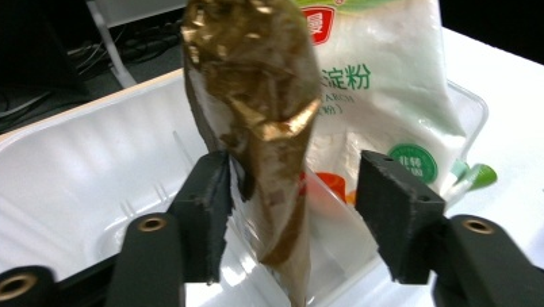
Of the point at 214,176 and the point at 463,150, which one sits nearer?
the point at 214,176

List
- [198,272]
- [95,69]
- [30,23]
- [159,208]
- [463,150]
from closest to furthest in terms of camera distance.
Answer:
[198,272] < [463,150] < [159,208] < [30,23] < [95,69]

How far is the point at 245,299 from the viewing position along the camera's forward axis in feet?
0.586

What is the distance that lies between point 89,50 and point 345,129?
1811 millimetres

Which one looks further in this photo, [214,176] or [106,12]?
[106,12]

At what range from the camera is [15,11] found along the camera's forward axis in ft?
3.268

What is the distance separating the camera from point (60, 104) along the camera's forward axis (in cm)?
133.7

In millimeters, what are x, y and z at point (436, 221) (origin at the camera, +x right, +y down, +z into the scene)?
(40, 17, 72)

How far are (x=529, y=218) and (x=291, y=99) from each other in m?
0.241

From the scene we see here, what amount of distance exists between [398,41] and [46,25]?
4.254ft

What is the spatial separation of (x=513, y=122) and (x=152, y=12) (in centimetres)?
155.4

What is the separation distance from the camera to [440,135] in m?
0.132

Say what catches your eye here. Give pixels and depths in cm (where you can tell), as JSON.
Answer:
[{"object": "crinkled gold-brown foil packet", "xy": [263, 127], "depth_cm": 7.4}, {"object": "white-and-green printed bag", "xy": [382, 93], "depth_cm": 12.9}, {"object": "clear shallow plastic tray", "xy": [64, 188]}]

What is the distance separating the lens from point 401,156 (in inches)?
5.86

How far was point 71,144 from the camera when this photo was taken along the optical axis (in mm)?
161

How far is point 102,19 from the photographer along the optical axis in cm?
127.9

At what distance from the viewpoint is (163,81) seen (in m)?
0.175

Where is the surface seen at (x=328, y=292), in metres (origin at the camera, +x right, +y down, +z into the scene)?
(0.034, 0.085, 0.179)
